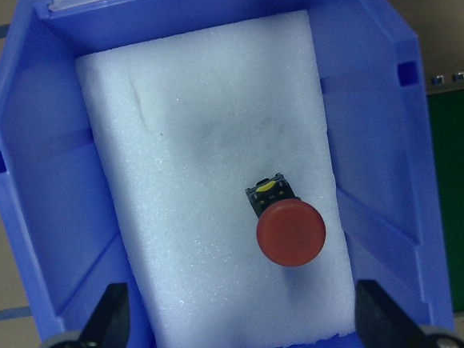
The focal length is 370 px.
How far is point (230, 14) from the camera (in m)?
0.253
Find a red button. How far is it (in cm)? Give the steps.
Position in the image: (290, 230)
Edge pixels: (256, 232), (316, 209)
Span in pixels = √((316 - 256)² + (232 - 209)²) = 64 px
Physical span ≈ 3.5 cm
Distance from the camera = focal length × physical span / span in pixels = 370 × 3.5 / 64 = 20.2 cm
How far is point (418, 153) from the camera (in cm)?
16.8
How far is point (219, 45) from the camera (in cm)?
26.3
